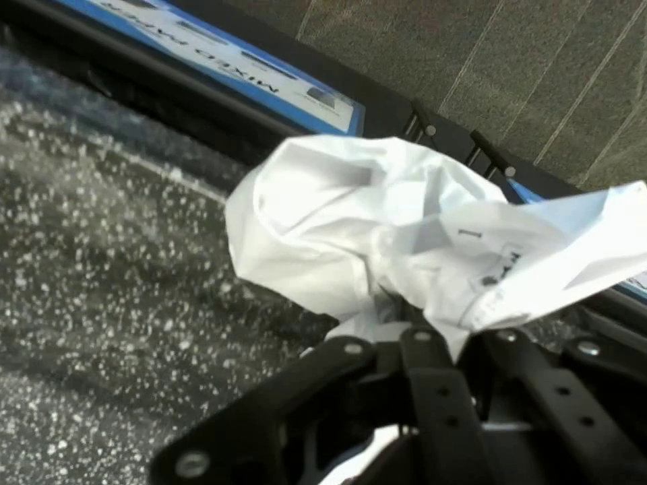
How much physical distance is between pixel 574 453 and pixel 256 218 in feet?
0.34

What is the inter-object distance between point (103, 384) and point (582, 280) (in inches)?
7.33

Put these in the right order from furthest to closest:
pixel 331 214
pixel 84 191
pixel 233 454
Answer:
pixel 84 191
pixel 331 214
pixel 233 454

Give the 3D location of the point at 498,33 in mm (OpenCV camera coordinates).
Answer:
(325, -389, 906)

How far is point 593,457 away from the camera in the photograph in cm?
7.6

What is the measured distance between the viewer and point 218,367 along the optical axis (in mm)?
201

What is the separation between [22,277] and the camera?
0.19 m

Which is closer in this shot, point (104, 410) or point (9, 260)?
point (9, 260)

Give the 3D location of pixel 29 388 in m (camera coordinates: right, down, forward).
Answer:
(-0.123, 0.061, 0.213)

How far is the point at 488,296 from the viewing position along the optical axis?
0.421ft

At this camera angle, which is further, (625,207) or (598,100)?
(598,100)

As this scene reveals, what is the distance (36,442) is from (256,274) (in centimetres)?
14.6

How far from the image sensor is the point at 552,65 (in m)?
0.92

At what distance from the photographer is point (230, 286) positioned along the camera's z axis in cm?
18.5

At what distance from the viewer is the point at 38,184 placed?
17.6 cm

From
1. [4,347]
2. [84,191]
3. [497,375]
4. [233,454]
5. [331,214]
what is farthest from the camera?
[4,347]

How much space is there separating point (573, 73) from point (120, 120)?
96.2 cm

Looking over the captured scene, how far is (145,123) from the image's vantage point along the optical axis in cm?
18.6

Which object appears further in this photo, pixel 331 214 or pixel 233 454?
pixel 331 214

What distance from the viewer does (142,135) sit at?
0.579ft

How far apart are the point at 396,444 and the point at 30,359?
0.18 meters

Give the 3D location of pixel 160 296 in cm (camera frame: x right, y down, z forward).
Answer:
(-6.1, 2.1, 19.0)
